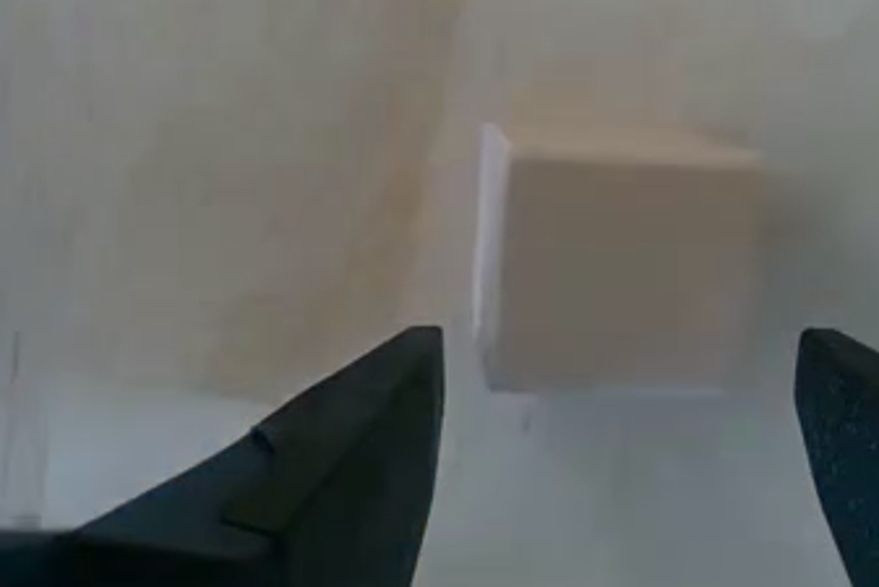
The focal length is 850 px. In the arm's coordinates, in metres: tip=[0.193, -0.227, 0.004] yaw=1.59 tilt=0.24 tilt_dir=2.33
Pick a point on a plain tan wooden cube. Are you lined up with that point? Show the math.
Plain tan wooden cube: pixel (616, 256)
Going straight down, the gripper lands at: (619, 349)
Error right in the image ~ -0.001 m
Error up in the image ~ 0.014 m
Image right, in the arm's axes = (cos(yaw), sin(yaw)) = (cos(1.59), sin(1.59)) = (-0.019, 1.000)
Image up, in the arm's axes = (-sin(yaw), cos(yaw)) = (-1.000, -0.019)
Move = error right * image right + error up * image up = -0.001 * (-0.019, 1.000) + 0.014 * (-1.000, -0.019) = (-0.014, -0.001) m
New position = tip + move = (0.193, -0.227) + (-0.014, -0.001) = (0.179, -0.228) m
Distance to move = sqrt((-0.014)**2 + (-0.001)**2) = 0.014 m
Lined up (within 0.02 m)? 0.014 < 0.02, so yes
